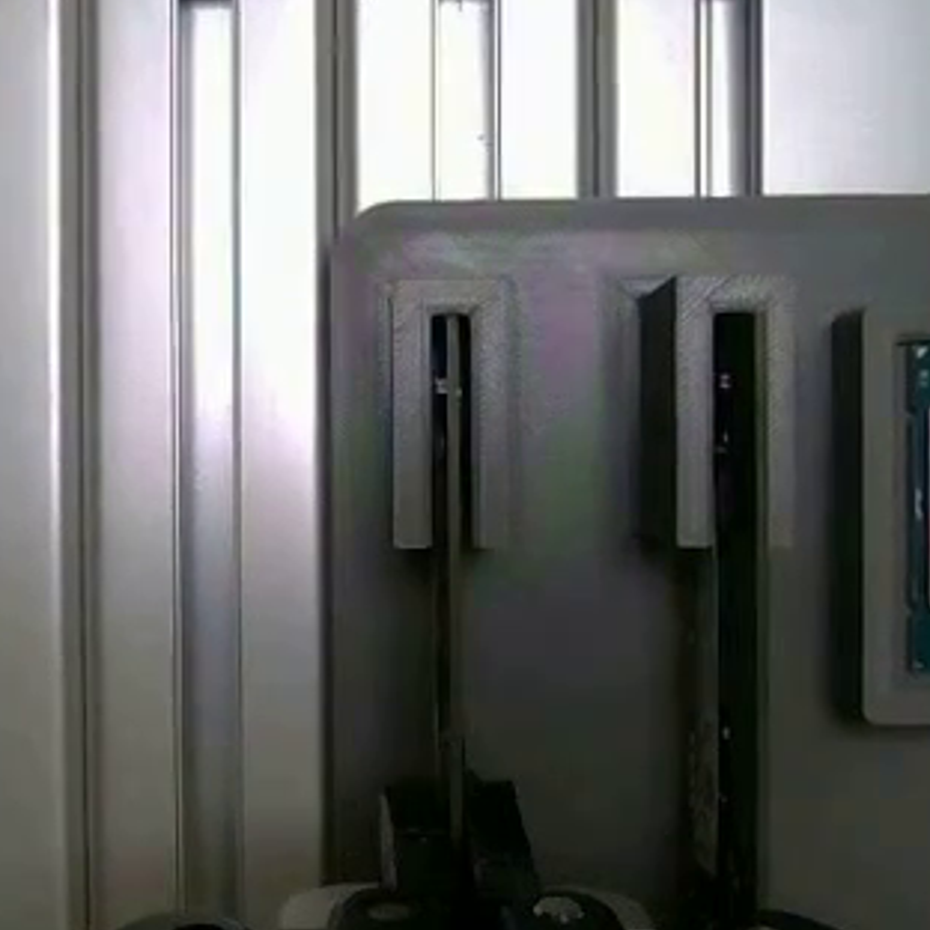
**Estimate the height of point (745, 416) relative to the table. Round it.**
3 cm.

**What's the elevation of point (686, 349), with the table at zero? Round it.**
3 cm.

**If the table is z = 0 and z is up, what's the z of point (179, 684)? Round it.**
0 cm.

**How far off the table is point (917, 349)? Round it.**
2 cm.

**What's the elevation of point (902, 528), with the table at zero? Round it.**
2 cm.

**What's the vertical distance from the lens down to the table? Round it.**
18 cm.

